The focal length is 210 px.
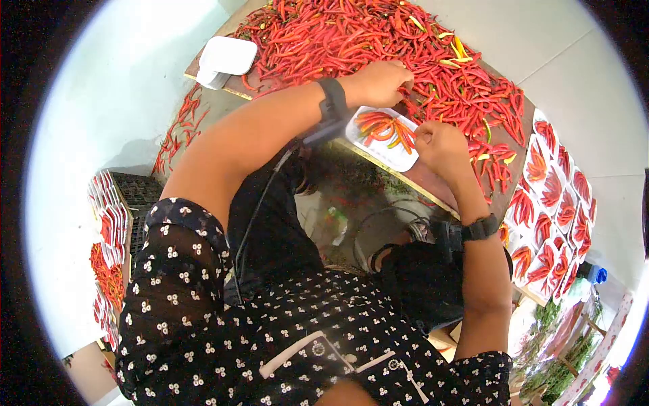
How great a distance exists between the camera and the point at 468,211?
237 mm

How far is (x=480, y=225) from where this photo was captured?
0.768 ft

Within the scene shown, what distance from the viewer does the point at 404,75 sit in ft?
0.839

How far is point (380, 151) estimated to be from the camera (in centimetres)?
35.7

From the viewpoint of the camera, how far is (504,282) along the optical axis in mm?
208

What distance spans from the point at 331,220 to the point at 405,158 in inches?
14.20

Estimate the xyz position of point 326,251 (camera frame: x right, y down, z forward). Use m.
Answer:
(-0.054, 0.119, 0.670)

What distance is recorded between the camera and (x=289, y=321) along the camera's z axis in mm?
175

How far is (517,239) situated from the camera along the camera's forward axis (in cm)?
36.6

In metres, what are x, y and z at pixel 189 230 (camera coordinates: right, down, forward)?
(-0.114, 0.012, 0.123)

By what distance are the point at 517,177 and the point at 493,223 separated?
224mm

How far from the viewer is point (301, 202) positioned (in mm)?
661

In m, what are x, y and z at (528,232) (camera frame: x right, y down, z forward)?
(0.458, 0.044, 0.359)

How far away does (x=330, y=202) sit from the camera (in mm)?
658
